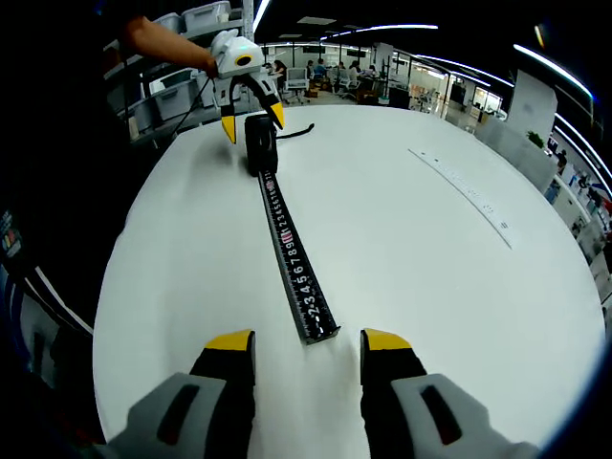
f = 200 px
Nearer to camera: the point at (344, 66), or the point at (316, 142)?
Answer: point at (316, 142)
How far is the point at (249, 250) from me, looking through this camera, in cm? No need to be exact.
Answer: 20
Estimate the real-world distance between the point at (283, 203) and the point at (221, 236). (in cm) No need to be exact.
Answer: 8
